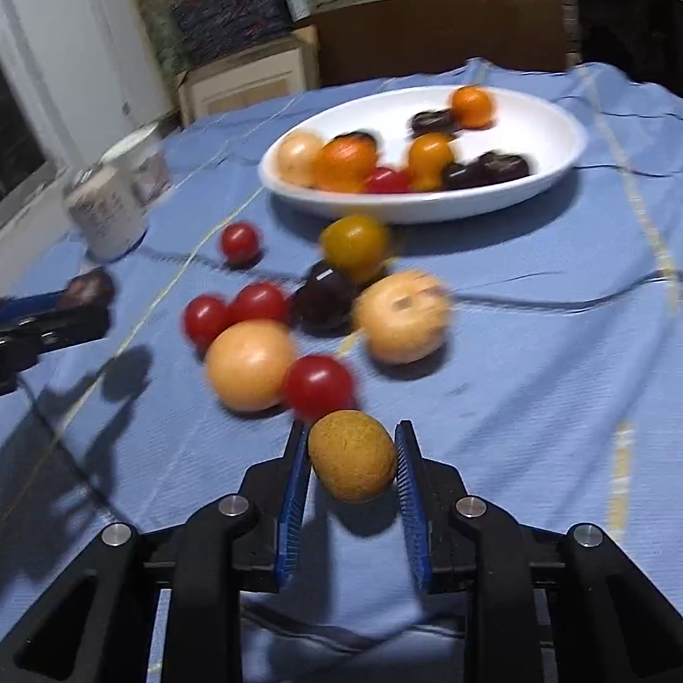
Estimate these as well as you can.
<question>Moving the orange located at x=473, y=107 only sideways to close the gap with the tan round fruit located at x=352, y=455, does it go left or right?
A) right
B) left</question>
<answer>B</answer>
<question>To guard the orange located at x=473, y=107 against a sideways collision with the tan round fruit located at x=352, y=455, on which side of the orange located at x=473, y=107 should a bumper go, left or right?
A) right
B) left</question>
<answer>B</answer>
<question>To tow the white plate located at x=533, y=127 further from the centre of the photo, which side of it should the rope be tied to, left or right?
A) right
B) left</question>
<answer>A</answer>
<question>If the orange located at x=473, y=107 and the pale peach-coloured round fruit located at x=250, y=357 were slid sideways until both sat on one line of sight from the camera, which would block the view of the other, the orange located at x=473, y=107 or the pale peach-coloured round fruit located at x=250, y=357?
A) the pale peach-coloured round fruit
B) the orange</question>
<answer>A</answer>
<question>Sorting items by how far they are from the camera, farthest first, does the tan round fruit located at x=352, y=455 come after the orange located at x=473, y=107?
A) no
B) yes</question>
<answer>B</answer>
